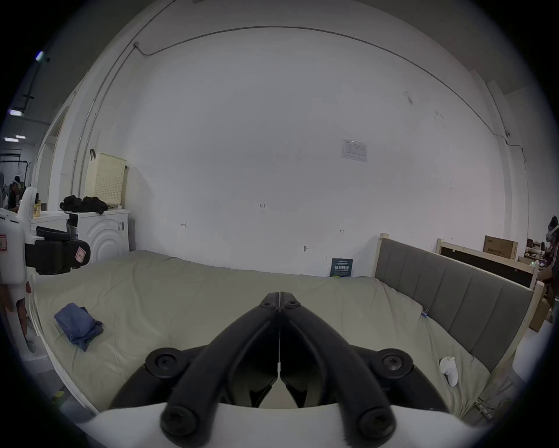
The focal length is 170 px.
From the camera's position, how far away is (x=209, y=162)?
1.158m

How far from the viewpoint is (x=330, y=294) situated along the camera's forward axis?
2.741 ft

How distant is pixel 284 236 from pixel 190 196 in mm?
800

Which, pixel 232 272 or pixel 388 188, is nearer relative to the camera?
pixel 232 272

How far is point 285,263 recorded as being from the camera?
120.7 cm

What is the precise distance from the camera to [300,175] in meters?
1.158

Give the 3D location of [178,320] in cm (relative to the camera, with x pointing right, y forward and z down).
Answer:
(-38.0, 47.9, 36.1)

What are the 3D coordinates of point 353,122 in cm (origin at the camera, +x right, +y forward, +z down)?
(60.5, 110.9, -83.3)

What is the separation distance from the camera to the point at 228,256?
120.7 centimetres

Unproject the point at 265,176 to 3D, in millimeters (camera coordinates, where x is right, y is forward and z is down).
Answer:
(-99, 1163, -344)

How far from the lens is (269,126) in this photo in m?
1.129

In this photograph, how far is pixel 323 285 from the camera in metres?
0.954

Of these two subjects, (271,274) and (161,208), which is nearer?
(271,274)

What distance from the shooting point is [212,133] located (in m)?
1.137

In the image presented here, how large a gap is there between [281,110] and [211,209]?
3.144 feet

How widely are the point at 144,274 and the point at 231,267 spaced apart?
0.641 metres

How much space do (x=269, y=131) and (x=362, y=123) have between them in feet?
2.544

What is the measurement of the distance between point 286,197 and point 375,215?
720 mm

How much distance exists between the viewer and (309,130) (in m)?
1.127

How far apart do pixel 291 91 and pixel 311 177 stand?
2.557 feet

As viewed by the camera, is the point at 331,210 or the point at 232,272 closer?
the point at 232,272
